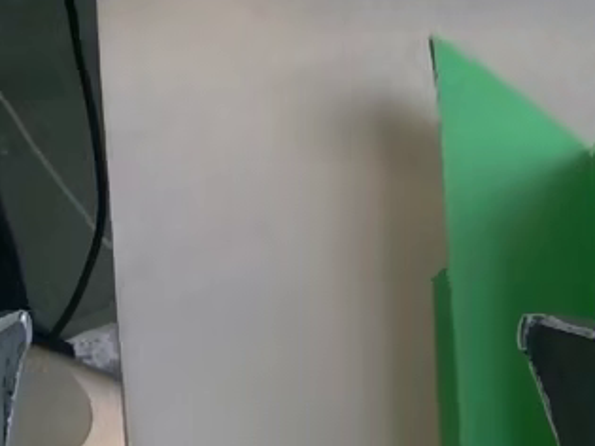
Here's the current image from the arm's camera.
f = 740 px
- From the camera, how far is the spot at <401, 411>?
- Roughly 16.9cm
- For my depth test, please say which of the spot at <314, 333> and the spot at <524, 346> is the farther object.
- The spot at <314, 333>
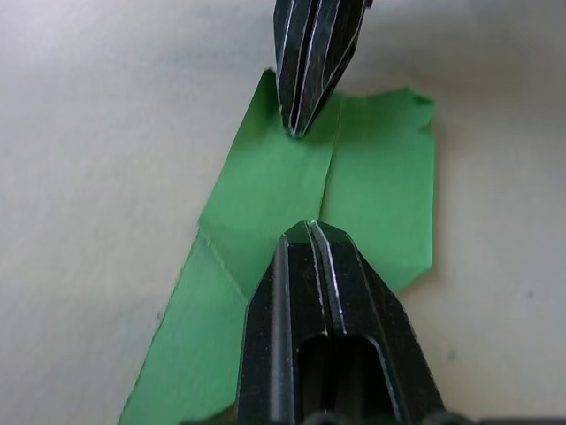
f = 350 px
- From the camera, how far is the spot at <201, 370>?
- Roughly 8.7cm
